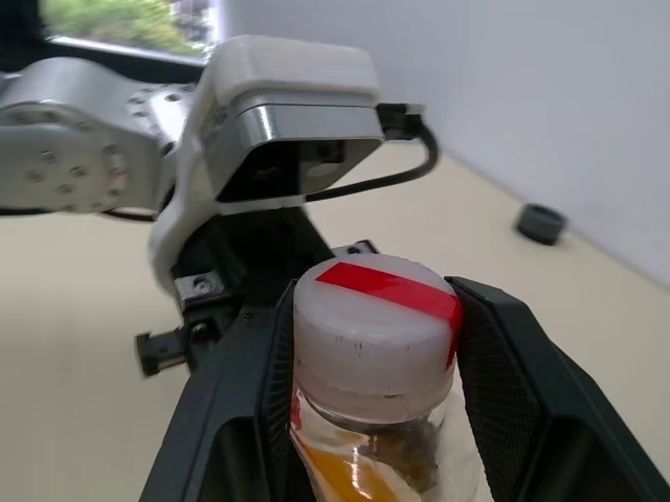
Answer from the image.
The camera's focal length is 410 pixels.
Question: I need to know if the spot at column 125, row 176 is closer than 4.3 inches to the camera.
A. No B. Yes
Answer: A. No

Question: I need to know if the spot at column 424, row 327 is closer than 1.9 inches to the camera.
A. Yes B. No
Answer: B. No

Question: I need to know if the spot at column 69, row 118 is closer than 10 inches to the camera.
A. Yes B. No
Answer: A. Yes

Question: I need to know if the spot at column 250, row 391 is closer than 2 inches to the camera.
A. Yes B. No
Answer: B. No

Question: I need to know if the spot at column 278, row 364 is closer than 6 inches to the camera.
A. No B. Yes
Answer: B. Yes

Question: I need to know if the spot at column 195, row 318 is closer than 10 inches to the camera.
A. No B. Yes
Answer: B. Yes

